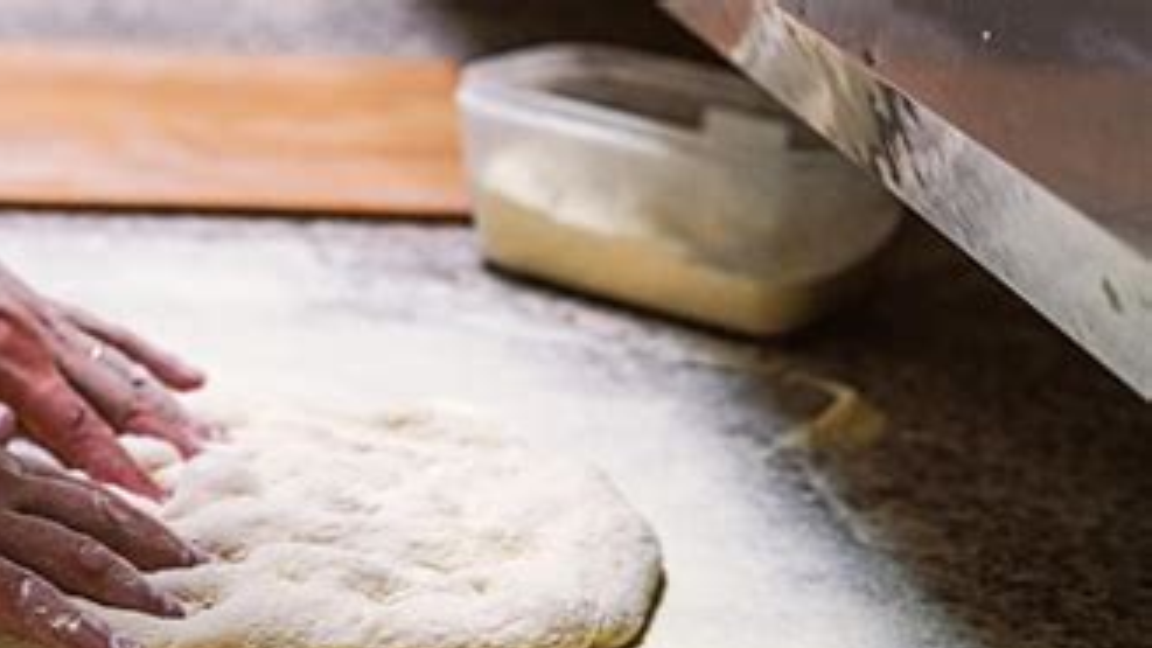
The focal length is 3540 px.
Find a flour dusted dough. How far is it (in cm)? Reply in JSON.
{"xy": [285, 562], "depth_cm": 131.0}
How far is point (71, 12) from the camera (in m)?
2.172
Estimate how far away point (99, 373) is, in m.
1.435
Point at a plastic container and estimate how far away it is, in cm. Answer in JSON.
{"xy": [663, 187], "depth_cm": 167.1}
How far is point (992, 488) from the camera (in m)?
1.506
